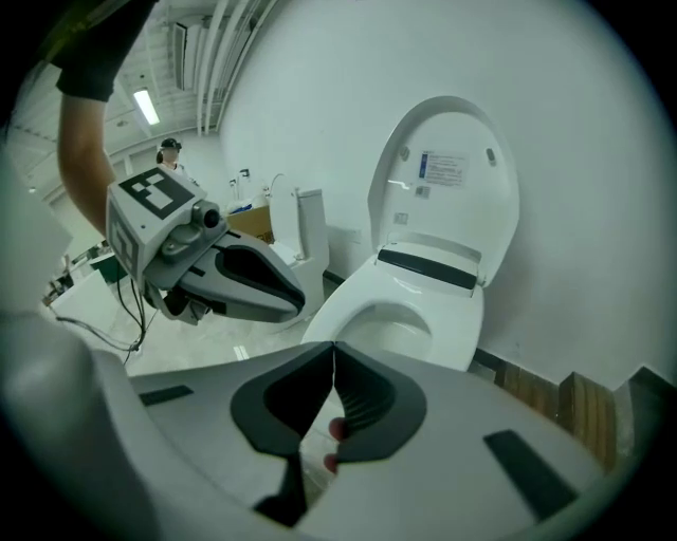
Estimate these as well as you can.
- Pick the nearer of the point at <394, 182> and the point at <416, 304>. Answer in a sentence.
- It looks like the point at <416, 304> is nearer.
- Which is nearer to the camera, would you say: the point at <395, 190> or the point at <308, 116>? Answer in a sentence.
- The point at <395, 190> is nearer the lens.
- If you stretched a string from the point at <416, 304> straight to the point at <395, 190>, how long would it be? Round it. Tell me briefly.
- Best guess: 37 cm.
- Calculate the distance from the point at <308, 116> to the point at <314, 241>. Round it. Tell me briefly.
- Just about 81 cm.
